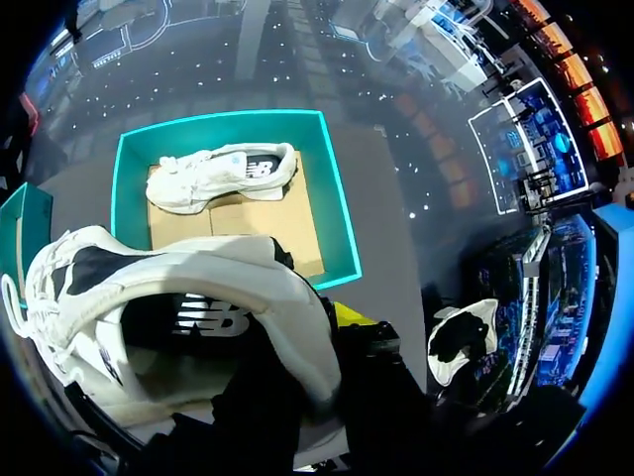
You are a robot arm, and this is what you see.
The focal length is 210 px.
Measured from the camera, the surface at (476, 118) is 2.685 m away.
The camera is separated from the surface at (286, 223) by 0.425 m.
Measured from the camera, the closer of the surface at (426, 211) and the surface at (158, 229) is the surface at (158, 229).
